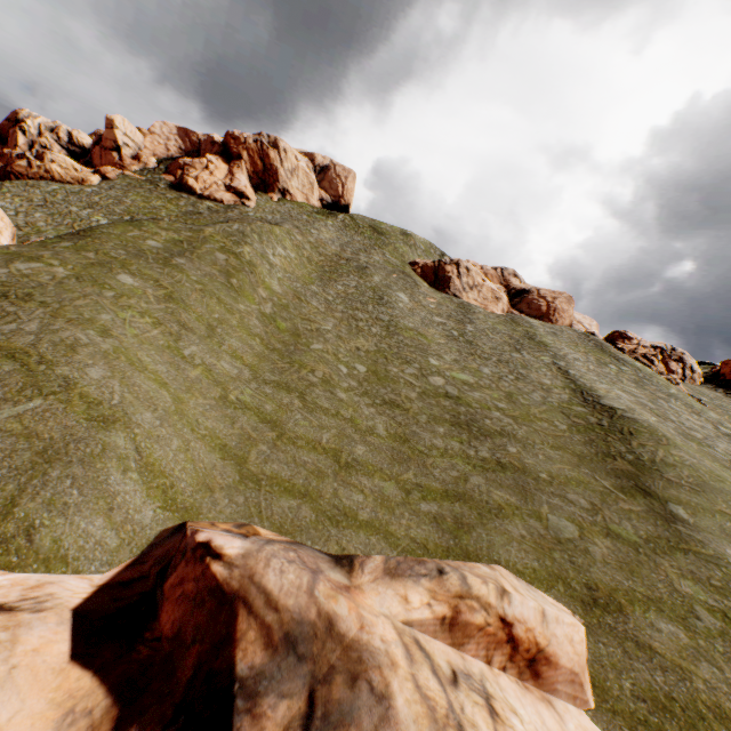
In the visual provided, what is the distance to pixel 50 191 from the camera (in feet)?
140

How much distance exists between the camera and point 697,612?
39.1ft

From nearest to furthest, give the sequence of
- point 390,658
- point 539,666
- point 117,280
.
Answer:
point 390,658 < point 539,666 < point 117,280

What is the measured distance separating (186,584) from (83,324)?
1202 cm

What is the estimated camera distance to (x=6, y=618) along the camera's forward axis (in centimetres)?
647

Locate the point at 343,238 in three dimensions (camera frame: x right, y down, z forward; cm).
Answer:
(-369, -2108, 6050)

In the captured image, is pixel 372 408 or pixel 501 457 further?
pixel 372 408

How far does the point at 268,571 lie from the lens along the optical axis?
7.32 m

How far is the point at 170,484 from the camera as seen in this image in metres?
11.2

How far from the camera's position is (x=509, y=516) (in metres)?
15.1

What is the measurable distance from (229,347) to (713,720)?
22050mm

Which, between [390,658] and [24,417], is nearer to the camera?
[390,658]

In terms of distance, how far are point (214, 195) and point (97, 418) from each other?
55.7 metres

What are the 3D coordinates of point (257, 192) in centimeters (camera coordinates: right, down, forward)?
(-1912, -3066, 6475)

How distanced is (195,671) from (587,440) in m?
23.0

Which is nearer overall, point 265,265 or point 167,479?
point 167,479

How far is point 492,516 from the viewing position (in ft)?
49.0

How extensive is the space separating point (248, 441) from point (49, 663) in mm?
8977

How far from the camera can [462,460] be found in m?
18.4

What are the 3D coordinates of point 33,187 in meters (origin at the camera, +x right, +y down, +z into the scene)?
(-38.13, -20.41, 42.00)

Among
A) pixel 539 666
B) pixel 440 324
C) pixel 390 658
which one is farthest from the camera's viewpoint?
pixel 440 324

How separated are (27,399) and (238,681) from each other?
10023mm

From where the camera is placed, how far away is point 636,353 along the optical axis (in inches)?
1762
